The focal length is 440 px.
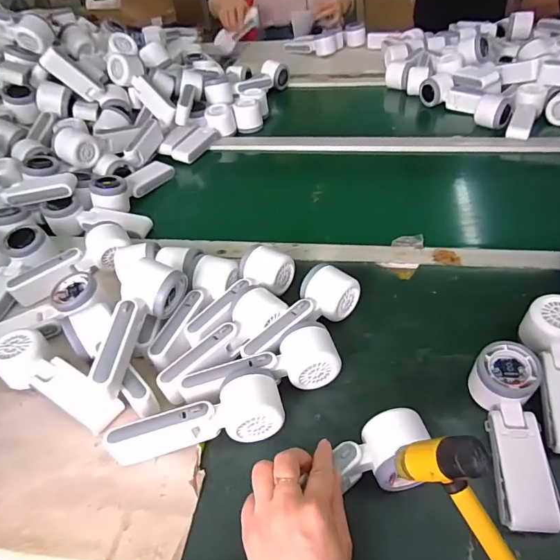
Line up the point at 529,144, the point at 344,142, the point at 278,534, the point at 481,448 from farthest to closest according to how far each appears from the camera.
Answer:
the point at 344,142 → the point at 529,144 → the point at 278,534 → the point at 481,448

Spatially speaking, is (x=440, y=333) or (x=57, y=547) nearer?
(x=57, y=547)

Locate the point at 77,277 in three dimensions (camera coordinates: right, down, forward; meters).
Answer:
(-0.258, 0.000, 0.583)

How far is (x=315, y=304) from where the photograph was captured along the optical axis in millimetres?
525

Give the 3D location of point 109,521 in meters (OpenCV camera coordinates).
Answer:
(-0.153, 0.220, 0.393)

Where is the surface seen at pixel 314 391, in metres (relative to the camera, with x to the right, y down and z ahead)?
(0.039, 0.124, 0.475)

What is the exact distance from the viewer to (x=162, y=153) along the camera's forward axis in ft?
2.971

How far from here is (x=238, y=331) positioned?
0.509m

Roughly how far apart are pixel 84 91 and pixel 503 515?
0.969 meters

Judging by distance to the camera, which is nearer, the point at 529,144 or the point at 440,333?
the point at 440,333

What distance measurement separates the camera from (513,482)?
0.359m

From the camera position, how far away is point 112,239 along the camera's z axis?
0.643 m

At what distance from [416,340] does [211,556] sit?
1.041 feet

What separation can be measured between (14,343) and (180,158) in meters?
0.511

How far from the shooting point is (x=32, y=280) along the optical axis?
0.621 m

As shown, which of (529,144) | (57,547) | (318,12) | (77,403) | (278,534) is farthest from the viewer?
(318,12)

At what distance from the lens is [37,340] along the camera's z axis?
51.1cm

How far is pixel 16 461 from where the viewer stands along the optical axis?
1.502 ft

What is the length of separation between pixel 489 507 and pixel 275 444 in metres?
0.203

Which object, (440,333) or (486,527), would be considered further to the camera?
(440,333)

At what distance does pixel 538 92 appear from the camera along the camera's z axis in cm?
90.0

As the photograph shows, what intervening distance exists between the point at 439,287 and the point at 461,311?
0.044 meters

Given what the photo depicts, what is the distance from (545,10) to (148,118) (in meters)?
1.394
